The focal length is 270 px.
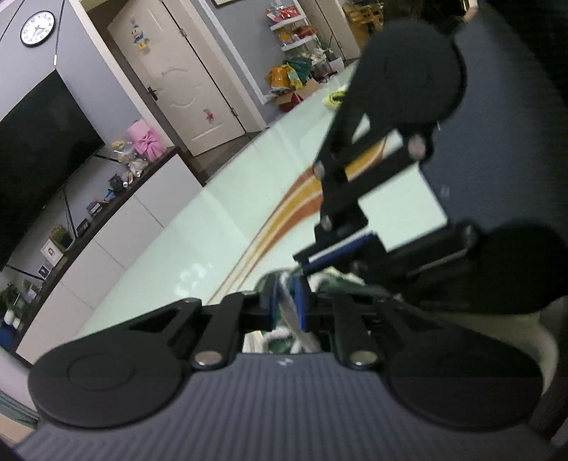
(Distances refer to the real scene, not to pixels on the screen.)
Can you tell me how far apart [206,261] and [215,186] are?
0.261 meters

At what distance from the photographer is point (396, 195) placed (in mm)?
320

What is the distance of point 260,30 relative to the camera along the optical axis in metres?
2.137

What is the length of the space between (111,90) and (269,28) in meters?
1.677

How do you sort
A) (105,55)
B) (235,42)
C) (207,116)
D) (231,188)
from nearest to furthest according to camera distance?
(231,188) → (105,55) → (235,42) → (207,116)

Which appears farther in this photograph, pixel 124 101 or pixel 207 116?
pixel 207 116

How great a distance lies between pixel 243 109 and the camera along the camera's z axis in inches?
95.81

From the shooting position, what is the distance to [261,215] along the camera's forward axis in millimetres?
432

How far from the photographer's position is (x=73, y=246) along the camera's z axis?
54.41 inches

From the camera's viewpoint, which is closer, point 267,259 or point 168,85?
point 267,259

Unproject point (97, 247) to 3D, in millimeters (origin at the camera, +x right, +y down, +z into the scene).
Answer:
(-1200, 166, 1360)

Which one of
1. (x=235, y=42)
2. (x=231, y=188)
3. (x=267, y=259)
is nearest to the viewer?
(x=267, y=259)

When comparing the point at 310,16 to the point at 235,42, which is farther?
the point at 310,16

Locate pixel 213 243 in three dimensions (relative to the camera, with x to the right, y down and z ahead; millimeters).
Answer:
(-126, 38, 440)

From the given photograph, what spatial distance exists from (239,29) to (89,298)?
102.55 inches

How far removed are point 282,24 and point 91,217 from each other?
2.455 metres

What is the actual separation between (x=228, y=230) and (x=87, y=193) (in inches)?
68.70

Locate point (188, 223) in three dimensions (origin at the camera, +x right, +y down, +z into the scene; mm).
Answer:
(-212, 5, 543)

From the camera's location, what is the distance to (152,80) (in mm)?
2344

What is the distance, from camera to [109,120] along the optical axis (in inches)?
58.34

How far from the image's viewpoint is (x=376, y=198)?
33.6 centimetres

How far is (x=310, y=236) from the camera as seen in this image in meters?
0.342

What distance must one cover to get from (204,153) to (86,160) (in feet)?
5.228
